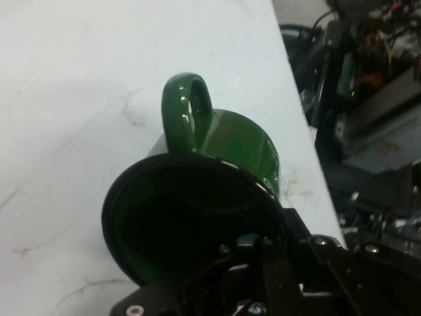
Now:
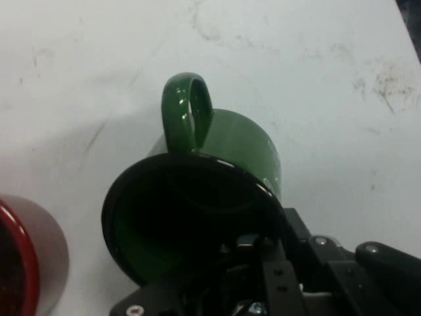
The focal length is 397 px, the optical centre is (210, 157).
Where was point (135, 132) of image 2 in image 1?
[48, 202]
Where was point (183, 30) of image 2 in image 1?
[113, 115]
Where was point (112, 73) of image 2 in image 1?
[37, 145]
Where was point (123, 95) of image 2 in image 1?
[44, 166]
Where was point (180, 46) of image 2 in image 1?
[107, 128]
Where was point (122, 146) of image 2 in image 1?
[32, 214]
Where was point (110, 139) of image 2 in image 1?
[21, 206]
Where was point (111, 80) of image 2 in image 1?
[35, 151]
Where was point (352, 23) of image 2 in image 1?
[264, 129]
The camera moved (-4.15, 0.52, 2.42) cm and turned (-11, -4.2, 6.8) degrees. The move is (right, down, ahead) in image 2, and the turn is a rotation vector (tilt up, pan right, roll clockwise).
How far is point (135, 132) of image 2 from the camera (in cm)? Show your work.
In image 1: (48, 202)
Lens distortion: small
With the camera's turn undone = (48, 202) rotated by (11, 4.2, -6.8) degrees = (84, 142)
Parallax in x = 84 − 135 = -51 px
Pixels from centre = 84 − 210 = -126 px
Depth = (focal length × move right − pixels from centre × move ahead) ÷ parallax = (397 × (-4.15) − (-126) × 2.42) ÷ (-51) = (-1647.55 − (-304.92)) ÷ (-51) = -1342.63 ÷ (-51) = 26.3 cm
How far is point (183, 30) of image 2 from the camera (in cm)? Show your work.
In image 1: (113, 115)
Lens distortion: small
With the camera's turn undone = (113, 115) rotated by (11, 4.2, -6.8) degrees = (131, 47)
Parallax in x = 131 − 183 = -52 px
Pixels from centre = 131 − 210 = -79 px
Depth = (focal length × move right − pixels from centre × move ahead) ÷ parallax = (397 × (-4.15) − (-79) × 2.42) ÷ (-52) = (-1647.55 − (-191.18)) ÷ (-52) = -1456.37 ÷ (-52) = 28.0 cm
